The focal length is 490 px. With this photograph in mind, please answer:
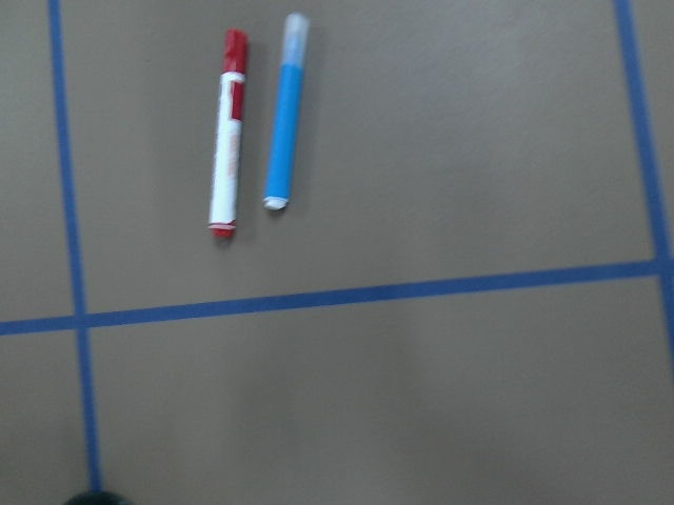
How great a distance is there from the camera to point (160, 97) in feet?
1.162

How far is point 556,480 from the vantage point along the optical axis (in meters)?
0.297

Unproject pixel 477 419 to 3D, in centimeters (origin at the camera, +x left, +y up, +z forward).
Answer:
(-8.9, -10.7, 30.7)

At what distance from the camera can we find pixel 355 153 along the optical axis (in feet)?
1.080

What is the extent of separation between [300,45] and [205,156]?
0.101m

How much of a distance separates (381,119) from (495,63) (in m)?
0.082

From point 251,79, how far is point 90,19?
0.140 meters

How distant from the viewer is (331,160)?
1.088 ft

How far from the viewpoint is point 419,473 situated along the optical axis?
311 millimetres

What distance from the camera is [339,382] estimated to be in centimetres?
32.2

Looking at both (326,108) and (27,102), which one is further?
(27,102)

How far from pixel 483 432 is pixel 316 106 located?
24.1 cm

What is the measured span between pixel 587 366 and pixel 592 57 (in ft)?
0.641

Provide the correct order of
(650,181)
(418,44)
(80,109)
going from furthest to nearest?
1. (80,109)
2. (418,44)
3. (650,181)

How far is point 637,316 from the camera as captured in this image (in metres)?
0.296

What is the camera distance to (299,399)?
326mm

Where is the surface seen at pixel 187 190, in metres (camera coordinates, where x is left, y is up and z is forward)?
(0.106, 0.043, 0.347)

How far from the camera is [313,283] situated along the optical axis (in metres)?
0.329

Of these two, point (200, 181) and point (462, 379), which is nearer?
point (462, 379)

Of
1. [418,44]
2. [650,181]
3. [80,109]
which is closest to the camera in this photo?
[650,181]

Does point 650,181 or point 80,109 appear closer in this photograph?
point 650,181

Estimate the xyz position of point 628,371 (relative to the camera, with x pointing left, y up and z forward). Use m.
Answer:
(-0.177, -0.074, 0.295)

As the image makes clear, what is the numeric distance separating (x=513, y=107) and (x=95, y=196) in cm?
30.0
